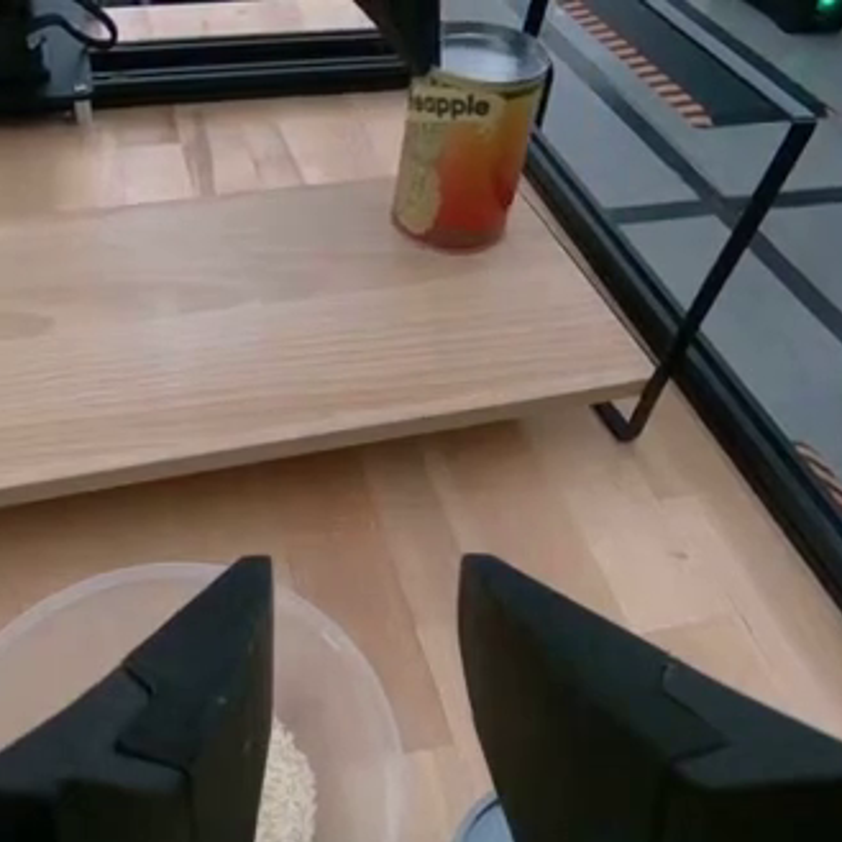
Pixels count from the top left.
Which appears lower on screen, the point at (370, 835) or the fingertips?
the point at (370, 835)

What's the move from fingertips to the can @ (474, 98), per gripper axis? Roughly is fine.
right by 0.07 m, then up by 0.08 m, then forward by 0.34 m

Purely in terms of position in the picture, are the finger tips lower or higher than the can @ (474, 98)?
lower

